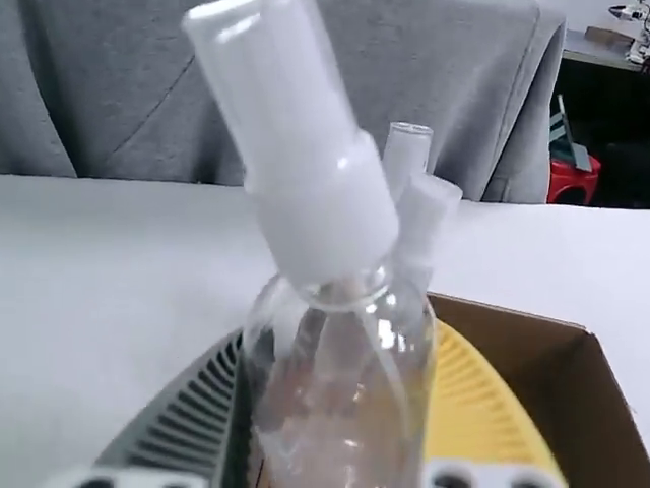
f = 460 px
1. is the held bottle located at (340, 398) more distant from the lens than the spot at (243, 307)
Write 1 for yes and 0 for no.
0
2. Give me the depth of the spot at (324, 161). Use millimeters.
78 mm
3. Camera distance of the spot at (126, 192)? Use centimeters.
37.3 cm
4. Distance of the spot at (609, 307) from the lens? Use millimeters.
365 mm
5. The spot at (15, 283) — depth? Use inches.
10.9 in
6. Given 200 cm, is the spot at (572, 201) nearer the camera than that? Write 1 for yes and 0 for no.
1
